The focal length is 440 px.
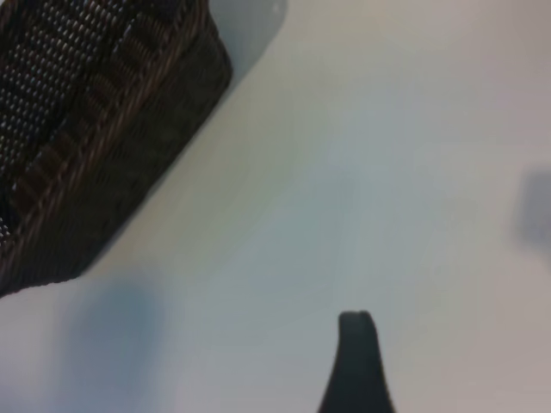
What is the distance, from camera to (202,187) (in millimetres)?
244

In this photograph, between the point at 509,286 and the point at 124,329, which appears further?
the point at 124,329

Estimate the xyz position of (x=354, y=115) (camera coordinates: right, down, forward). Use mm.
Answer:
(37, -40, 217)

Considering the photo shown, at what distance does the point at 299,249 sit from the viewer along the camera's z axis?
0.203 metres

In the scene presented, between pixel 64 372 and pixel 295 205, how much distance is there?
154mm

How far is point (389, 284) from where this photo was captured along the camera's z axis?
18.0 centimetres

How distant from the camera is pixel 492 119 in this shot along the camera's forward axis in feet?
0.610

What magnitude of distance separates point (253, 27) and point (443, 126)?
13.8 cm

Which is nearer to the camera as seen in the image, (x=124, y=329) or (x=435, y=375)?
(x=435, y=375)

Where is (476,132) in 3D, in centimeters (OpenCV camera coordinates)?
(8.3, -2.7, 18.7)

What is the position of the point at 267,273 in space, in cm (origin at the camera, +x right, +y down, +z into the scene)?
(-0.5, 3.6, 20.6)

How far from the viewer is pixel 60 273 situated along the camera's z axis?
9.27 inches

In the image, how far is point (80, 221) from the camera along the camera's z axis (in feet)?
0.731

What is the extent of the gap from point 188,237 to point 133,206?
0.129ft

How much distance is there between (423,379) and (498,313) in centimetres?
3.6

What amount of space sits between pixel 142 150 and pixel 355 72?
116 millimetres

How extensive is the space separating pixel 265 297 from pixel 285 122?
3.63 inches

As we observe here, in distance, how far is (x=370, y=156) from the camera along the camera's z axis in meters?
0.205

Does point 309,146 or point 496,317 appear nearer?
point 496,317

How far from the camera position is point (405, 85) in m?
0.211

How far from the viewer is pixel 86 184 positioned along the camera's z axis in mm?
213
